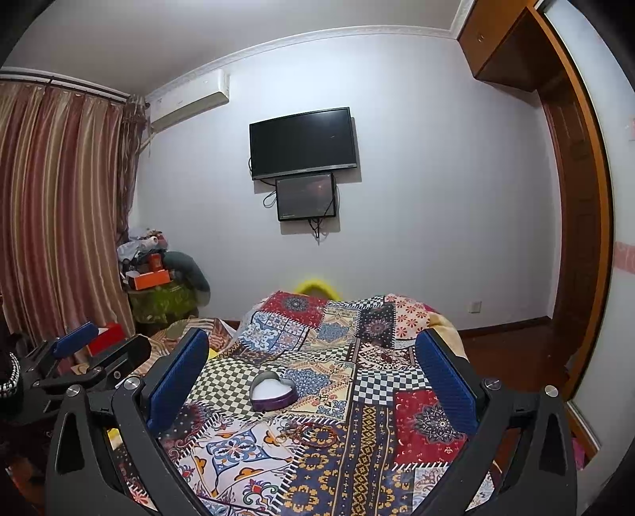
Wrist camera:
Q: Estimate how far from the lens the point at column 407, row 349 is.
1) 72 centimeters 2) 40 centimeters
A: 1)
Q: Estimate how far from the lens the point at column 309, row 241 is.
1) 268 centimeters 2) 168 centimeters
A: 2)
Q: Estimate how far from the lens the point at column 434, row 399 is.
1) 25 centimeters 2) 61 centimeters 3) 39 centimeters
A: 3)
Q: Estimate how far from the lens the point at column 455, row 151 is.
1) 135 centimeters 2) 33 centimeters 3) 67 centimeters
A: 1)
